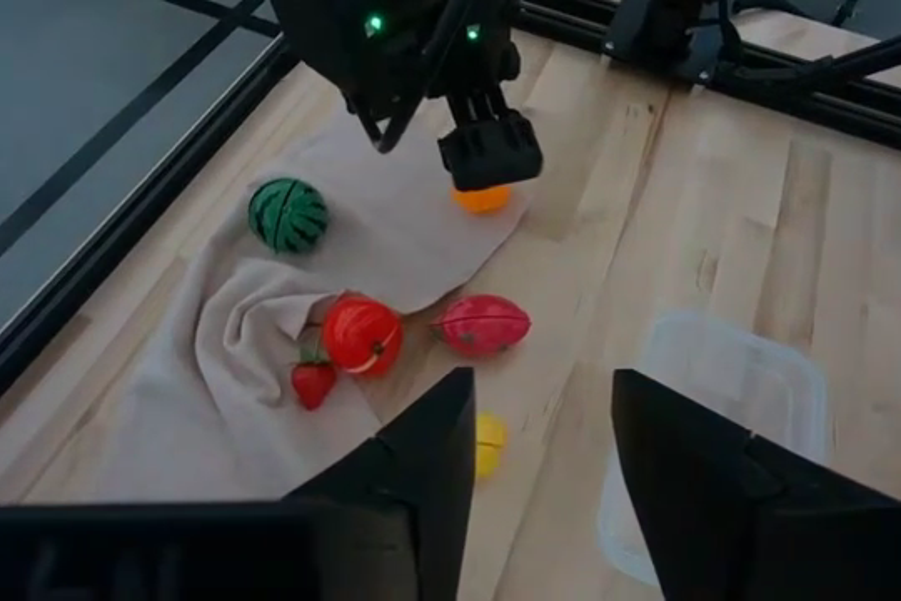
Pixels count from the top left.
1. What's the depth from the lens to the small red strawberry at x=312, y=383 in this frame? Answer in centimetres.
~39.4 centimetres
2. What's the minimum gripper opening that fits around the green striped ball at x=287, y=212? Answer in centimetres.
~6.0 centimetres
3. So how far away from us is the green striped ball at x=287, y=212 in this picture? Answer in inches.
~16.9 inches
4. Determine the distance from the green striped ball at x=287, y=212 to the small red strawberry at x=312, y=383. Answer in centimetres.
~13.8 centimetres
